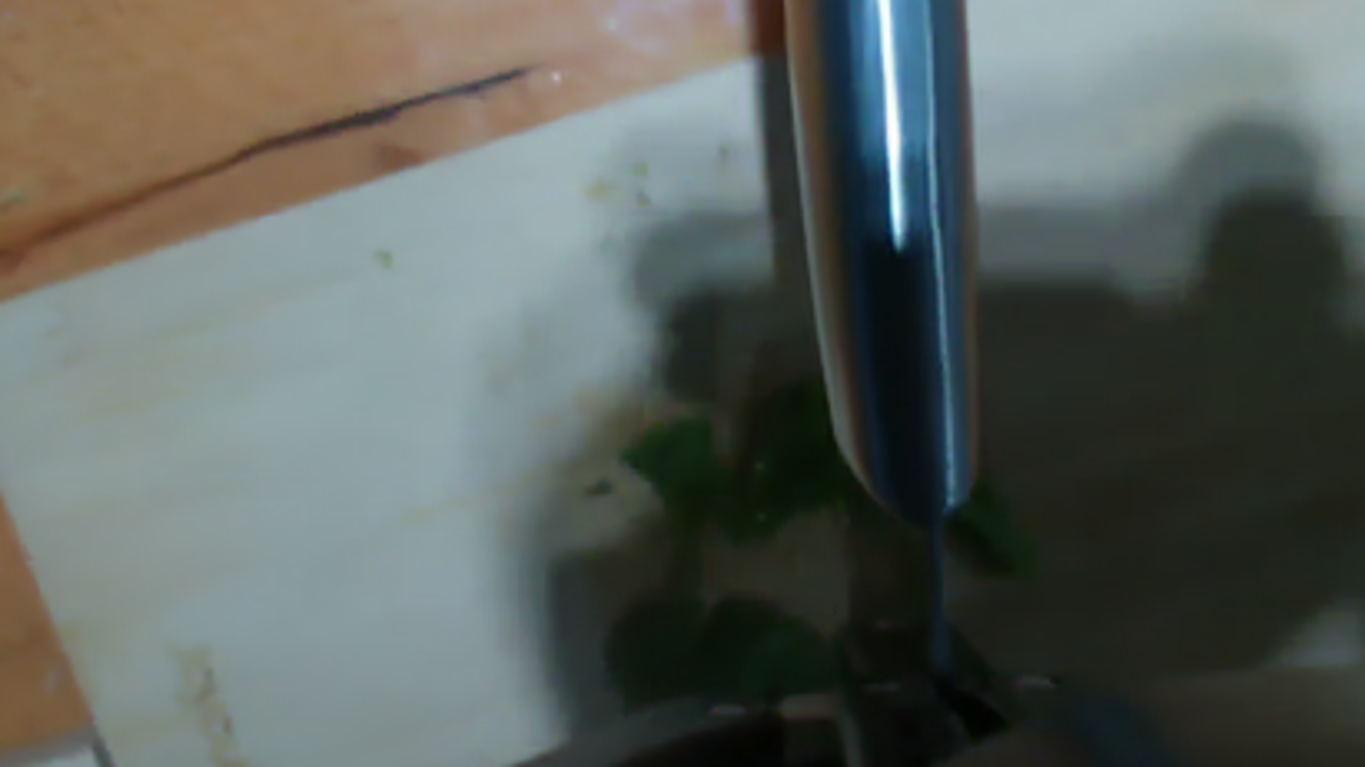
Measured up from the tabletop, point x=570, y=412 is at 1.6 cm.
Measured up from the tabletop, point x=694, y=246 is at 1.6 cm.
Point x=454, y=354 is 1.6 cm above the tabletop.
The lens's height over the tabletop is 34.0 cm.
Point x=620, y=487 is 1.6 cm above the tabletop.
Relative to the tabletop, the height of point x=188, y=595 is 1.6 cm.
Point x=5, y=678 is 0.0 cm above the tabletop.
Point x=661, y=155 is 1.6 cm above the tabletop.
